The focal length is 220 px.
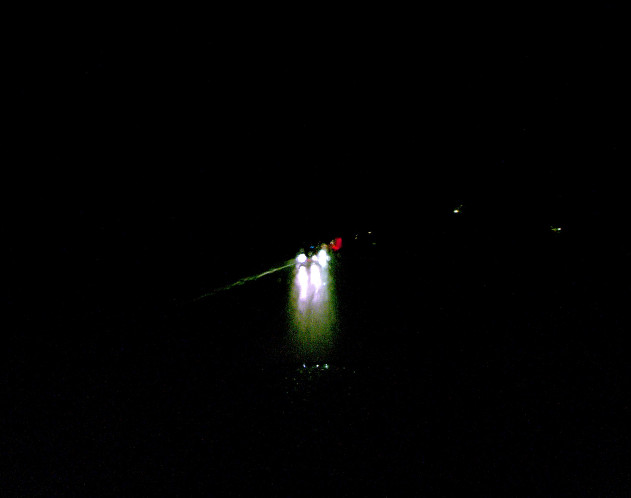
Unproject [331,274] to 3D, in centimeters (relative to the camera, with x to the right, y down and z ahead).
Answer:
(99, 152, 1490)

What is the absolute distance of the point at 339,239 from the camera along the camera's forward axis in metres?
79.9

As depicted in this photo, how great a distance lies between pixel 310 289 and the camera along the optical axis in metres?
9.42

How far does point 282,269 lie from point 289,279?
761 cm

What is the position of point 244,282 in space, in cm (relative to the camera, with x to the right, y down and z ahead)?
(-393, 168, 1210)

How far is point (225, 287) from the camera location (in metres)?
10.8

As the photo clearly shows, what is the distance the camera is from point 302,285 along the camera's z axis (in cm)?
1082

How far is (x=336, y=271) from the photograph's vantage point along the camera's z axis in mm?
16365

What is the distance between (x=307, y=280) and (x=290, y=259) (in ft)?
73.8

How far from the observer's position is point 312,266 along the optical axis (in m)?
22.8

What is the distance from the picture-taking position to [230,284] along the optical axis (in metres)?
11.6

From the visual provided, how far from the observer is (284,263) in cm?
2671

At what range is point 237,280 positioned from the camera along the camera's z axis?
13498mm

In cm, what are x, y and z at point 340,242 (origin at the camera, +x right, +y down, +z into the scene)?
(856, -315, 7987)

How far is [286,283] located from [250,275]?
19.0ft
